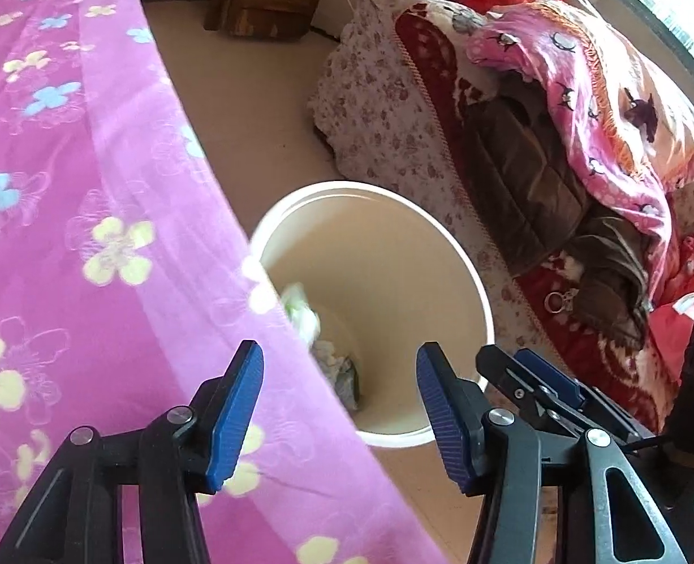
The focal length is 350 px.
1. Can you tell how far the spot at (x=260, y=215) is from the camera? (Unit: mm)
Approximately 733 millimetres.
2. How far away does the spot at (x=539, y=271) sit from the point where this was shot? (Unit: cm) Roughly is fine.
Approximately 50 centimetres.
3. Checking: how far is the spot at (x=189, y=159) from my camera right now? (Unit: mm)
Approximately 182 millimetres.
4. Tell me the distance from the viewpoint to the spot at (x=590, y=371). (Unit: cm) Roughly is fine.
Approximately 47 centimetres.
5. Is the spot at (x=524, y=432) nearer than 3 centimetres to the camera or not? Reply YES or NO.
NO.
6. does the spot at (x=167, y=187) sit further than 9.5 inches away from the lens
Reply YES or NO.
NO.
